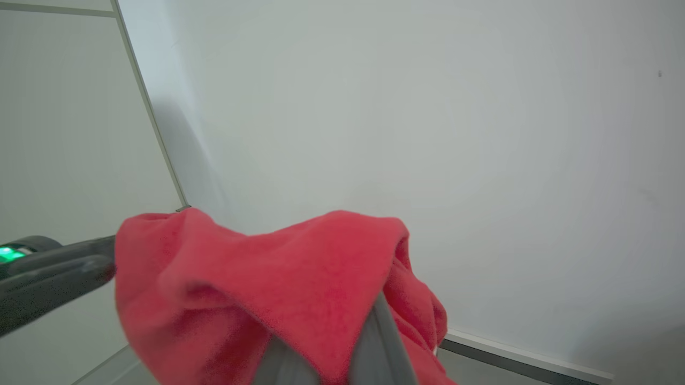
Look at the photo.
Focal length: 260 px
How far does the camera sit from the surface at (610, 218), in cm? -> approx. 36.4 centimetres
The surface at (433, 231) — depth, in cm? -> approx. 55.0 centimetres
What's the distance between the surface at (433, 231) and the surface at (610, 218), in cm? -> approx. 27.8 centimetres
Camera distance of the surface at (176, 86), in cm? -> approx. 76.9 centimetres
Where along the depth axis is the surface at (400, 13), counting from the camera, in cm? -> approx. 41.6 centimetres
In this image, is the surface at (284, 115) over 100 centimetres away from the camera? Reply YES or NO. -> NO
